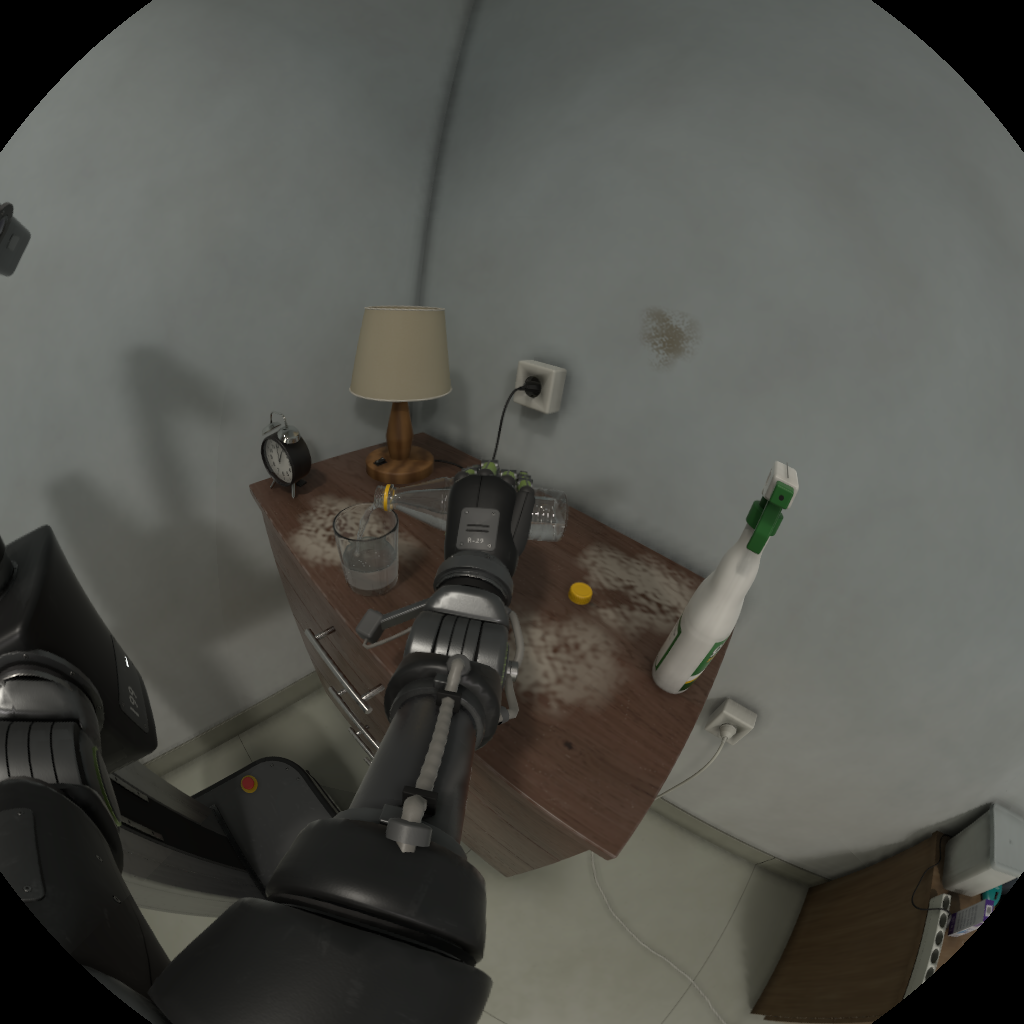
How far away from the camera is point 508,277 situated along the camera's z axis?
2.023ft

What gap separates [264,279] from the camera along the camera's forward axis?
0.498 meters

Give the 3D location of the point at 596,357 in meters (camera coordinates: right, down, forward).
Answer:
(0.138, -0.253, 0.572)

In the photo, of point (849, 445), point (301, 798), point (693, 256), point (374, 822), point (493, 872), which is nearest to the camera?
point (374, 822)

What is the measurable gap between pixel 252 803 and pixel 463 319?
47.27 inches

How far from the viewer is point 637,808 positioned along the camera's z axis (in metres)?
0.255

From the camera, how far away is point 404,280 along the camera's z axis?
2.395 feet

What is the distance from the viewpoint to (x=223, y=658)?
744 millimetres

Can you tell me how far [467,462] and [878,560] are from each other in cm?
78.5

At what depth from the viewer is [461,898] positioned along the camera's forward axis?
0.208 feet

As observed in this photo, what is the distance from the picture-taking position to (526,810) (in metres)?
0.308

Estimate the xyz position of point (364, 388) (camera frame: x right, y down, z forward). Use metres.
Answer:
(-0.245, -0.205, 0.570)

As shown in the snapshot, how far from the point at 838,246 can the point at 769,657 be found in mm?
652

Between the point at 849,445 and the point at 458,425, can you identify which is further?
the point at 458,425

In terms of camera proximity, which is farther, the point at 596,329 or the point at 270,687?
the point at 270,687

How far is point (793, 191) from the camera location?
0.267m

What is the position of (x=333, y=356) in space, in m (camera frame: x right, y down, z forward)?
(-0.382, -0.333, 0.698)

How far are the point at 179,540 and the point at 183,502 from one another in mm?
87

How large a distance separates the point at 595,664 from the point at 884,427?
1.618 ft

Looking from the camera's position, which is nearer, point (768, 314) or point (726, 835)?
point (768, 314)

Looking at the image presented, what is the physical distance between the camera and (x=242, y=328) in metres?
0.515

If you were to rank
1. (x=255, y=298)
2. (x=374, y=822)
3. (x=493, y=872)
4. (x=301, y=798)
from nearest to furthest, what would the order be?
1. (x=374, y=822)
2. (x=255, y=298)
3. (x=301, y=798)
4. (x=493, y=872)

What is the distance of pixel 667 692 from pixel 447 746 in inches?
12.92
